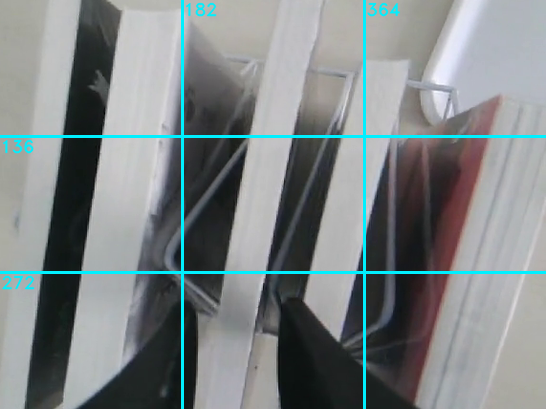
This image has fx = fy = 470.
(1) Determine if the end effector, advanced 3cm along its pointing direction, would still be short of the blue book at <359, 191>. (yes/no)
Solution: No.
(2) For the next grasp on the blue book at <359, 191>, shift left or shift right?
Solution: right
